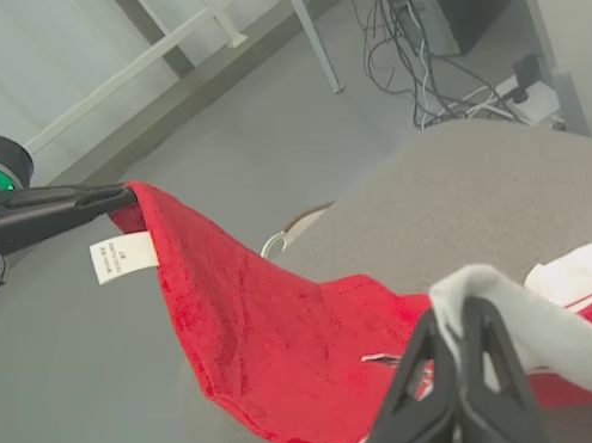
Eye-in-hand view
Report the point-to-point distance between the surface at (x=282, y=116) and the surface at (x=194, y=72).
0.44 meters

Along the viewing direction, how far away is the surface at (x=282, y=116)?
1.66 meters

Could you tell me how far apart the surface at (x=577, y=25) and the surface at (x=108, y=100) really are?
1.49 meters

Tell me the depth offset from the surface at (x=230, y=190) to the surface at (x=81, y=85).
0.39 meters

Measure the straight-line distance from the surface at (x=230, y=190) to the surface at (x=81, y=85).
0.68 meters

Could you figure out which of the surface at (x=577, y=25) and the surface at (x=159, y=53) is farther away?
the surface at (x=159, y=53)

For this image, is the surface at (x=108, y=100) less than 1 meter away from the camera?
no

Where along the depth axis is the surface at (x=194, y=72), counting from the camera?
1.96 meters

